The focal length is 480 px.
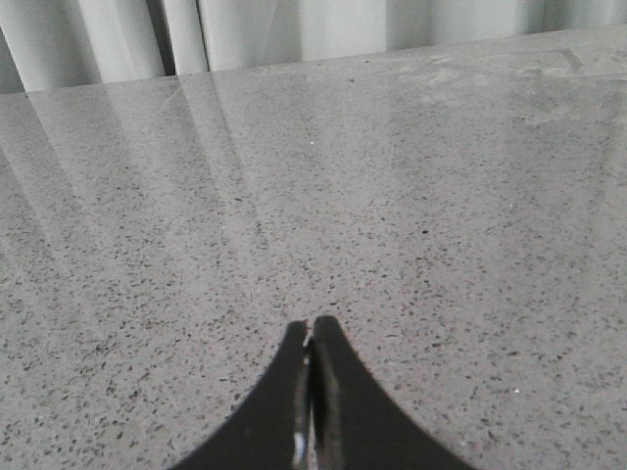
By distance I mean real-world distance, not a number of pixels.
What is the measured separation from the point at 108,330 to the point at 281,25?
0.484 metres

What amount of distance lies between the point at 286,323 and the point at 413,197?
0.401ft

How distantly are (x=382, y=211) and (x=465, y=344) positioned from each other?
0.109 metres

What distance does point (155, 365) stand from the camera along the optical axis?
200mm

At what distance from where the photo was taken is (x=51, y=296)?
0.817 ft

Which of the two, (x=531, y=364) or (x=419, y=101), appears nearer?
(x=531, y=364)

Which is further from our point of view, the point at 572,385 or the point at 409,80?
the point at 409,80

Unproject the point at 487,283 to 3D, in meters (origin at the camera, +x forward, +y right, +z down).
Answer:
(0.217, 0.077, 0.026)

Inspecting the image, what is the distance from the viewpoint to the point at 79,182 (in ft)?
1.205

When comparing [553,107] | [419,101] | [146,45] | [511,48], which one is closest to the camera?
[553,107]

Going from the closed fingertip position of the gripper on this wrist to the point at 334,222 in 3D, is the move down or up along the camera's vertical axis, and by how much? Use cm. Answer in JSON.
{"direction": "up", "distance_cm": 3.3}

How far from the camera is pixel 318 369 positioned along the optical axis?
9.0cm

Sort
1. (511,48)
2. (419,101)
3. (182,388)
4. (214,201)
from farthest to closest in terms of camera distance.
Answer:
(511,48)
(419,101)
(214,201)
(182,388)

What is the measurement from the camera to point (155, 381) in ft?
0.632

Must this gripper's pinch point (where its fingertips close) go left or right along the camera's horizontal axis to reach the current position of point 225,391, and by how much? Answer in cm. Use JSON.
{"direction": "left", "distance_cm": 3.5}

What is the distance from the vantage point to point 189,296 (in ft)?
0.773

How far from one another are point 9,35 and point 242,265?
1.840 feet

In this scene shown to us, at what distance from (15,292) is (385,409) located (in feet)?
0.815

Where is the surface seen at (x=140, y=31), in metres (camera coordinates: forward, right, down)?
(0.602, -0.219, -0.240)

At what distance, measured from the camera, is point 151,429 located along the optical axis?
17.4cm

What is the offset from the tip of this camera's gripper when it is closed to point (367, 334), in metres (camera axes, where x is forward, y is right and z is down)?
(0.082, 0.021, 0.014)

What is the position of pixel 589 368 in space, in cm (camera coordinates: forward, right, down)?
(17.3, 9.7, 5.1)

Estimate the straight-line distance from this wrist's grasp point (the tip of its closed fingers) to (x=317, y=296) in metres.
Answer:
0.107

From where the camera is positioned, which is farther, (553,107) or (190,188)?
(553,107)

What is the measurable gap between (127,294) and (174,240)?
48 millimetres

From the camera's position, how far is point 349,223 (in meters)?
0.273

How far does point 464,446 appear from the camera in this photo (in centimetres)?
15.4
